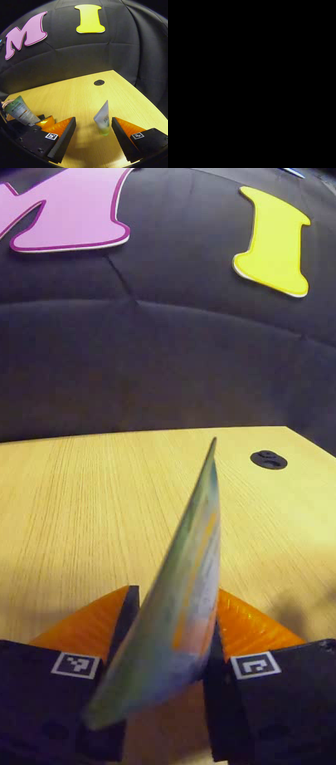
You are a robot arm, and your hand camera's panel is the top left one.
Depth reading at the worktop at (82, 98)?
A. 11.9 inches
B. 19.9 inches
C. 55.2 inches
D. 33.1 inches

A

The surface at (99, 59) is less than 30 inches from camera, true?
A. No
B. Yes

B

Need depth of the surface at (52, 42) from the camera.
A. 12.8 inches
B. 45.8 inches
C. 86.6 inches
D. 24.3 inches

A

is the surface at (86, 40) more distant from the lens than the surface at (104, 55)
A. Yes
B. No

B

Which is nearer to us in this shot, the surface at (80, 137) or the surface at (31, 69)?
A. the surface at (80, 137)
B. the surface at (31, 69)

A

